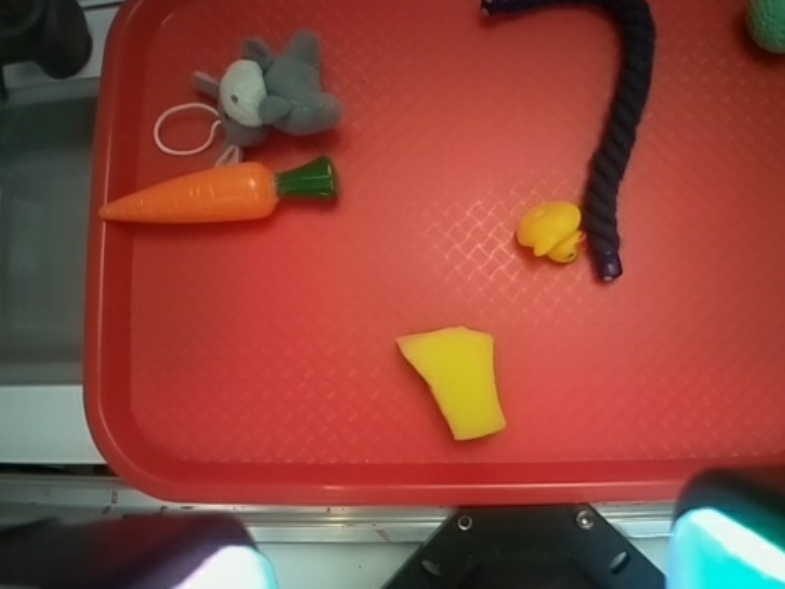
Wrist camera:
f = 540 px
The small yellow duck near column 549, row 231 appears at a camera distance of 27.9cm.
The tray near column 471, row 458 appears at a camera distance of 28.1cm.
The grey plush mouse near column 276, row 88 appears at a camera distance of 27.6cm.
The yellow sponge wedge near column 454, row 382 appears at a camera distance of 27.2cm.
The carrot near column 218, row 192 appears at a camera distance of 27.2cm.
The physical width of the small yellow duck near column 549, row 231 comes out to 3.4cm.
